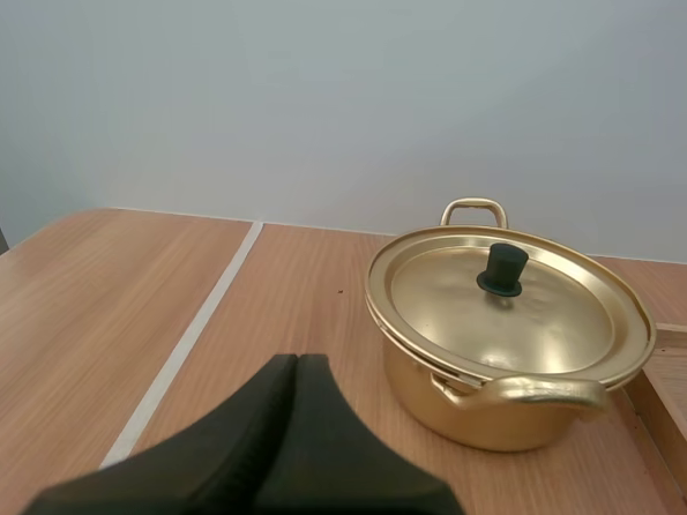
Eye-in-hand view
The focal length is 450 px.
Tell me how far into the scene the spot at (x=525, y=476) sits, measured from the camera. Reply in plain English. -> The camera sees the spot at (x=525, y=476) at a depth of 24.9 centimeters.
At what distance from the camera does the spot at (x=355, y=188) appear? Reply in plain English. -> Measured from the camera, the spot at (x=355, y=188) is 47.4 centimeters away.
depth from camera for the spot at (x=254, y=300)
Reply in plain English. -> The spot at (x=254, y=300) appears at a camera distance of 37.8 centimeters.
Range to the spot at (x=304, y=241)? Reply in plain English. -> Looking through the camera, the spot at (x=304, y=241) is about 47.4 centimeters away.
